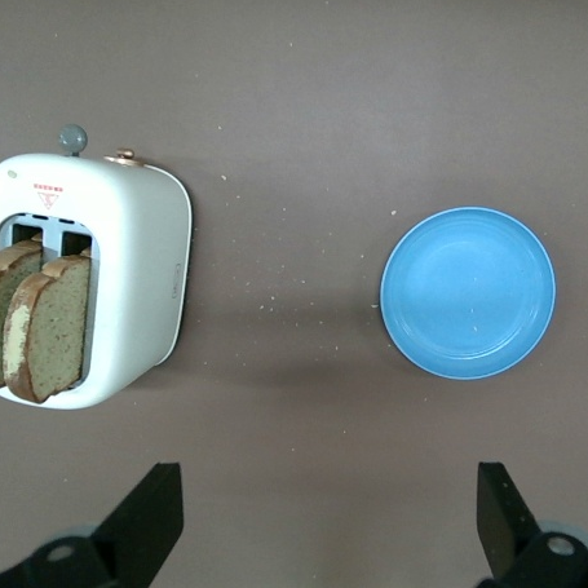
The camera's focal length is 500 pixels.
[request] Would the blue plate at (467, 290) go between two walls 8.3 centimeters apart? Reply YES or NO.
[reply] NO
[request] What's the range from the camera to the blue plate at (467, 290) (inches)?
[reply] 23.0 inches
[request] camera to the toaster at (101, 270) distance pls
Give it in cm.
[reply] 41.8 centimeters
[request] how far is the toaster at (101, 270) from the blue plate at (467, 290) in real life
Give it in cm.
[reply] 37.9 centimeters
